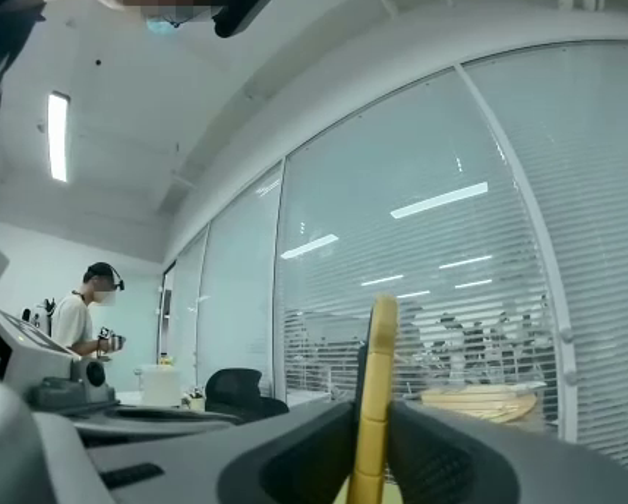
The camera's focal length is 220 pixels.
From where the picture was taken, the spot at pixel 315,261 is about 944 mm away.
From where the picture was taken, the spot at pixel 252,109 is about 2196 mm away.
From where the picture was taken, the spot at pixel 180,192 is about 3260 mm away.
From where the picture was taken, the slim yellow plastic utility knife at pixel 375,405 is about 88 mm away.
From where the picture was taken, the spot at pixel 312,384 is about 781 mm away.
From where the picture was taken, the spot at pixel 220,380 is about 927 mm away.
